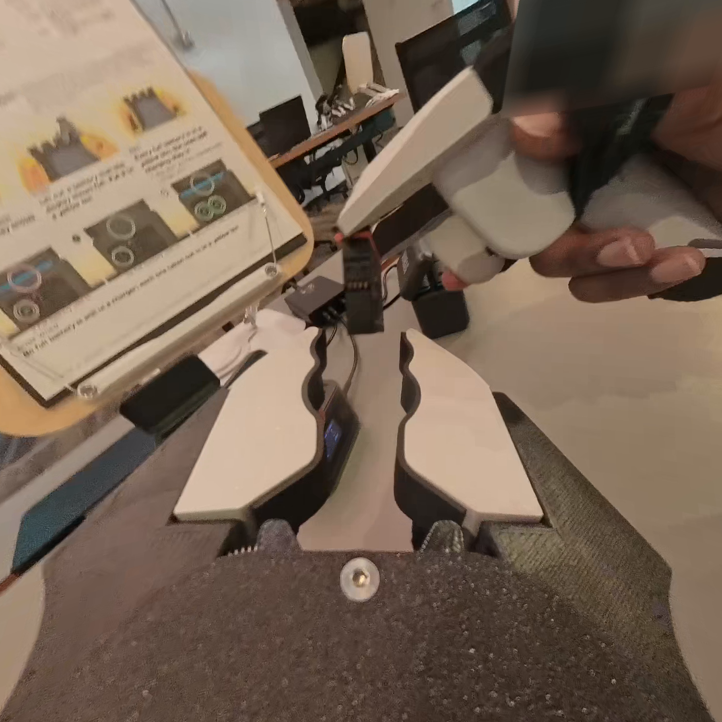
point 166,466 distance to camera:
70 mm.
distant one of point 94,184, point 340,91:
Point 340,91.
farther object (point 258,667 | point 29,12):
Point 29,12.
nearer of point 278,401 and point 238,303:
Point 278,401.
